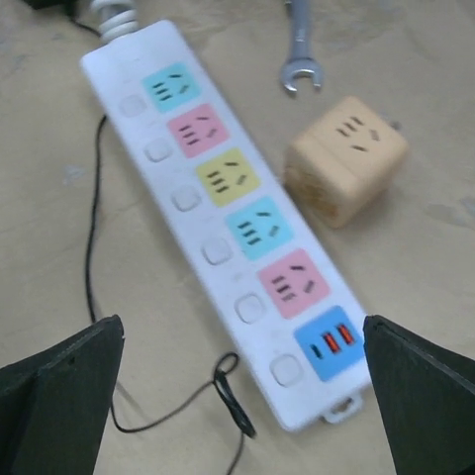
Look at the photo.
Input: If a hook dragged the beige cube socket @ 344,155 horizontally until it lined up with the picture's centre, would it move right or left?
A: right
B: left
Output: B
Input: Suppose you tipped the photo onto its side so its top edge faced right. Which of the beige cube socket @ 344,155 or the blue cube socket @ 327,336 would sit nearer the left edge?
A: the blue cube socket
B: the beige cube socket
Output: A
